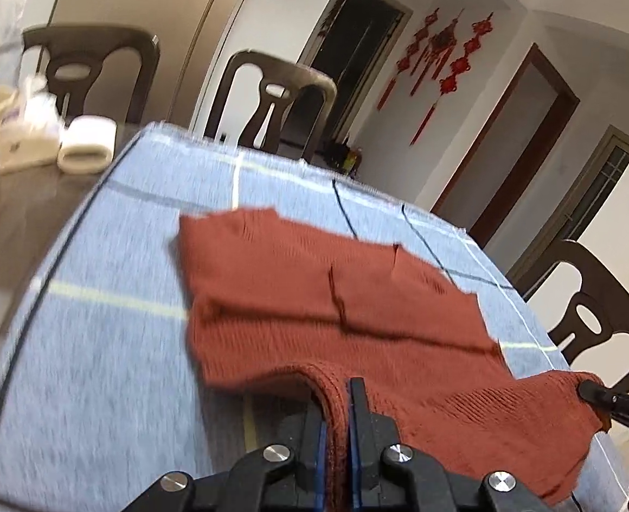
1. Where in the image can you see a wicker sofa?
I can't tell, because I don't see any wicker sofa.
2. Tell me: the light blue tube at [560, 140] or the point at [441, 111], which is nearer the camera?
I don't see a light blue tube.
3. What distance separates the rust-red knitted sweater at [340, 301] from the camera, in mm? Roughly is fine.
Close to 306 millimetres.
4. Locate the blue checked cloth with one point.
[123, 317]
